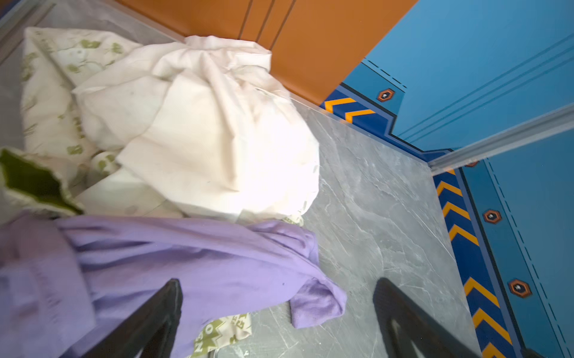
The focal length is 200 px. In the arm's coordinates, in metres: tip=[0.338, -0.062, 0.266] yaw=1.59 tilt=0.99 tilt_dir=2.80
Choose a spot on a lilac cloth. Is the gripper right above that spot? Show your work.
Lilac cloth: pixel (242, 270)
Where the gripper would land: (213, 283)
Gap right in the picture ≈ 0.027 m
Gap up in the picture ≈ 0.011 m
Picture right, in the arm's axes = (cos(yaw), sin(yaw)) = (cos(1.59), sin(1.59)) = (-0.019, 1.000)
Picture up, in the arm's axes = (-sin(yaw), cos(yaw)) = (-1.000, -0.019)
Move = gap right · picture right + gap up · picture up = 0.027 · (-0.019, 1.000) + 0.011 · (-1.000, -0.019) = (-0.012, 0.027) m
New position = tip + move = (0.338, -0.062) + (-0.012, 0.027) = (0.326, -0.035) m
Distance to move = √((-0.012)² + 0.027²) = 0.030 m
Lined up (within 0.02 m)? 0.030 ≥ 0.02, so no
